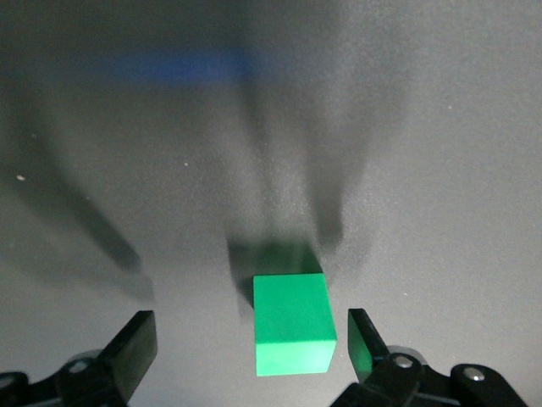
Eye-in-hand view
Q: From where this photo was taken, how far away is the green cube @ (292,320)? [cm] Answer in a sentence.
A: Relative to the camera, the green cube @ (292,320) sits at a depth of 14.4 cm.
Q: How far is the spot at (257,31) from me, looking through this camera? [cm] Answer in a sentence.
A: The spot at (257,31) sits 8.6 cm from the camera.
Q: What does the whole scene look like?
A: A grey, slightly speckled surface fills the view, with a green block near the lower middle and black gripper fingers coming in from the bottom corners. Several soft, dark shadows fall across the surface. There is also a faint blue patch of light near the top.
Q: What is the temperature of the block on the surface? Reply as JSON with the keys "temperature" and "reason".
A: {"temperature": null, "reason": "A photo can't show how warm or cold the block is."}
Q: The spot at (129,312) is how far from the camera? [cm] Answer in a sentence.
A: From the lens, the spot at (129,312) is about 17.4 cm away.
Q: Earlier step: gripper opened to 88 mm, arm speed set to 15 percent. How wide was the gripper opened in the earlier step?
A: The gripper was opened to 88 mm.
Q: Of the spot at (233,248) and the spot at (63,350), which sits deeper in the scene? Answer in a sentence.
A: Comparing how far the spot at (233,248) and the spot at (63,350) are from the camera, the farther is the spot at (63,350).
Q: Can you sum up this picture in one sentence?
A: A bright green block sits on a plain grey surface between two black gripper fingers at the bottom of the view.
